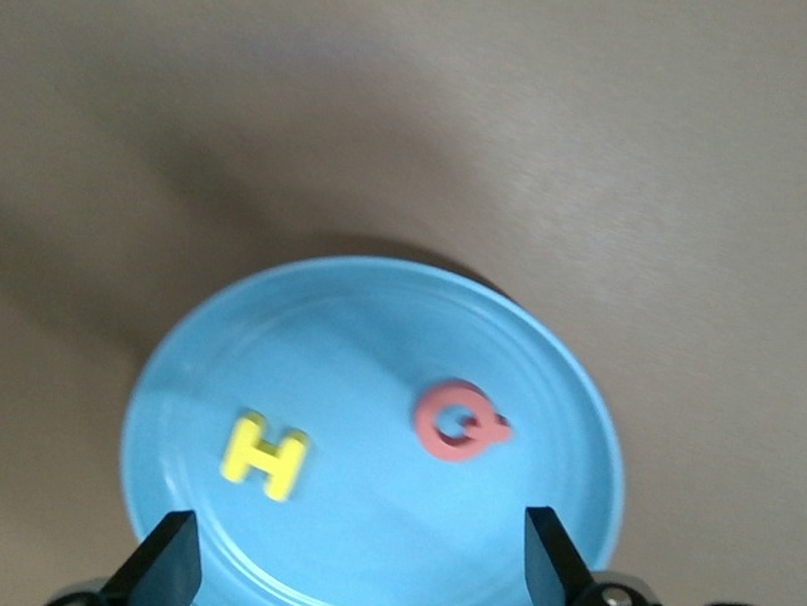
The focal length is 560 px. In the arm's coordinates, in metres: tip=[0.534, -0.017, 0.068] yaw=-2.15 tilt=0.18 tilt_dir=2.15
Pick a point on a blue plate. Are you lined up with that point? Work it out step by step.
Blue plate: pixel (369, 572)
Going straight down, the gripper lands at: (383, 413)
Error right in the picture ~ -0.007 m
Error up in the picture ~ -0.080 m
Picture right, in the arm's axes = (cos(yaw), sin(yaw)) = (cos(-2.15), sin(-2.15)) = (-0.547, -0.837)
Picture up, in the arm's axes = (-sin(yaw), cos(yaw)) = (0.837, -0.547)
Move = error right * picture right + error up * picture up = -0.007 * (-0.547, -0.837) + (-0.080) * (0.837, -0.547) = (-0.063, 0.050) m
Target = tip + move = (0.534, -0.017) + (-0.063, 0.050) = (0.471, 0.033) m
Length of the move = sqrt((-0.063)**2 + 0.050**2) = 0.080 m
Lined up (within 0.02 m)? 0.080 >= 0.02, so no
